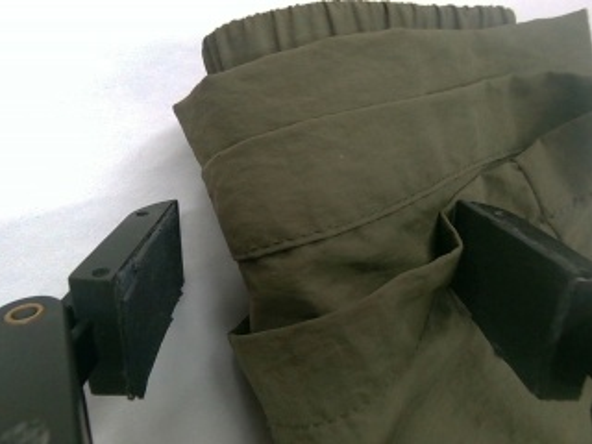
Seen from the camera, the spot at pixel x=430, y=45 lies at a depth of 0.082m.
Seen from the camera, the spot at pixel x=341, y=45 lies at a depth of 0.072m.
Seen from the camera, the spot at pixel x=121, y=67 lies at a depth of 0.114m.
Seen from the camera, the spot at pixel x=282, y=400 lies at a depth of 0.072m.
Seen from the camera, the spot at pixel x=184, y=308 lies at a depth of 0.105m.
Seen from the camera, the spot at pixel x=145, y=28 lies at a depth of 0.121m.
